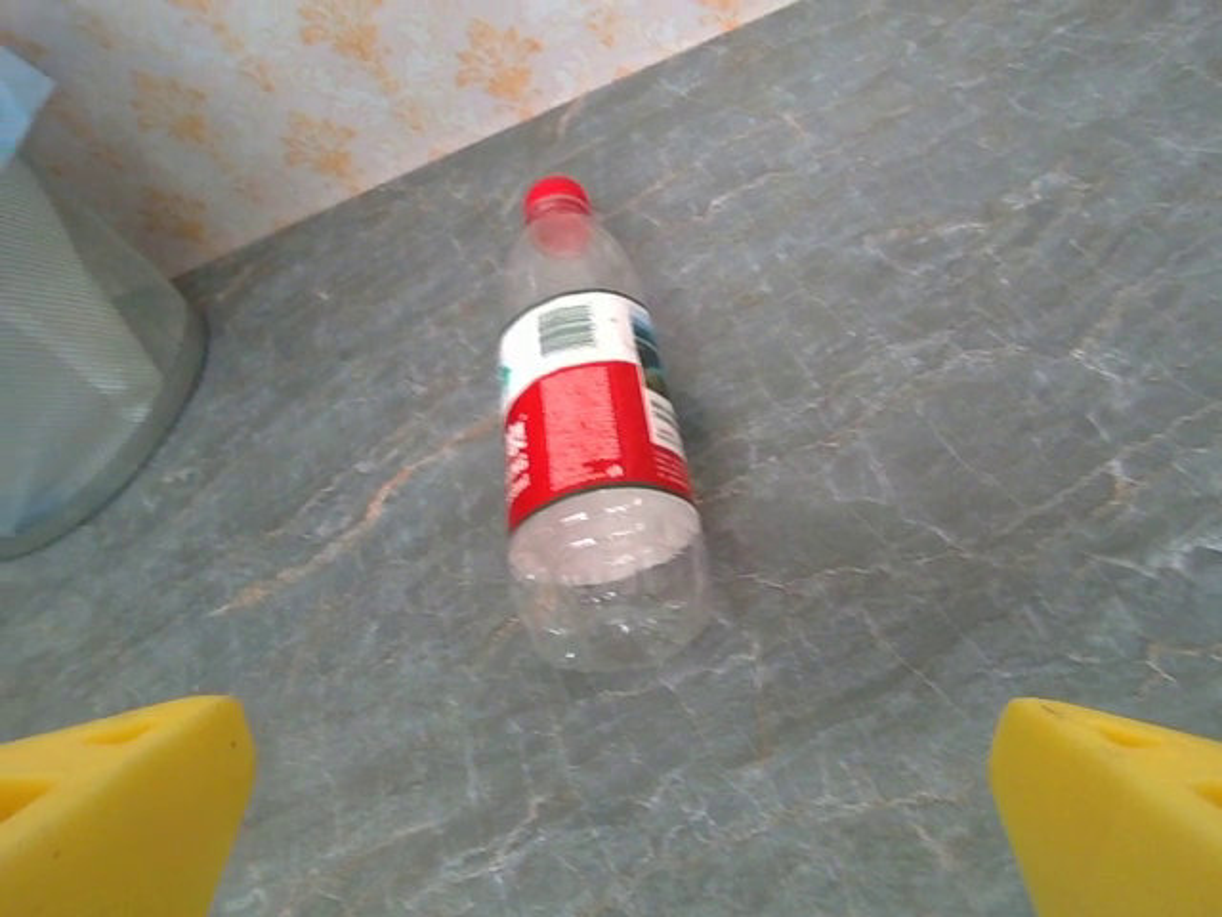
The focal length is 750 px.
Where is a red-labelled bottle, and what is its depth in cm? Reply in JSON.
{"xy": [608, 564], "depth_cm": 22.9}
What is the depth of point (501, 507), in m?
0.319
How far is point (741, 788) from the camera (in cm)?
22.1
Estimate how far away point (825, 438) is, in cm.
27.2
